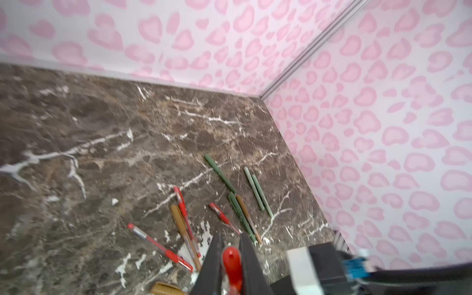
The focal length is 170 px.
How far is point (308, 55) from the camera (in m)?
0.754
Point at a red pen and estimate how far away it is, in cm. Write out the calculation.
Location: (177, 259)
Edges: (128, 223), (192, 270)
Apparent size = √((192 − 128)² + (270 − 223)²) = 79 px
True size ≈ 14.9 cm
Distance = focal length × true size / apparent size = 170 × 14.9 / 79 = 32.1 cm
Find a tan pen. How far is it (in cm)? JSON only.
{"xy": [238, 197], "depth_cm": 47.8}
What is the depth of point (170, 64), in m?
0.507
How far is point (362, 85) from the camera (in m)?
0.654
